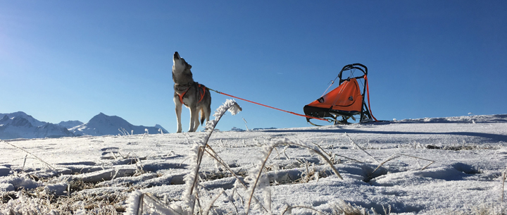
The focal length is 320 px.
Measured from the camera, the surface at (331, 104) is 4.33 m away.
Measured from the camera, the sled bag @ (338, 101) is 4.37 m away.
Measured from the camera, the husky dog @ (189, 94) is 3.92 m away.
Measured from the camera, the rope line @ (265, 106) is 3.84 m away.
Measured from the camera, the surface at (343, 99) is 4.38 m away.
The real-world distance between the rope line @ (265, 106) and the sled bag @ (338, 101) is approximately 1.15 m.
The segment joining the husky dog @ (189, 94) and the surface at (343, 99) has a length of 2.06 m.
